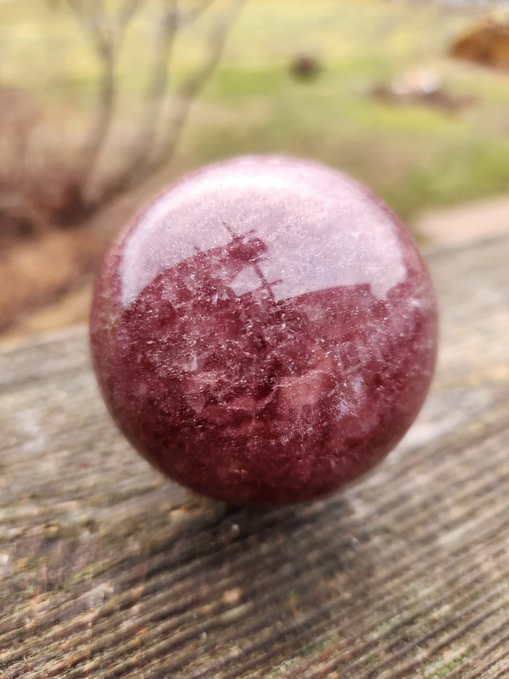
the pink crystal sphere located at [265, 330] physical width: 6.0 cm.
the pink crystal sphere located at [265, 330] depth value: 12.6 cm.
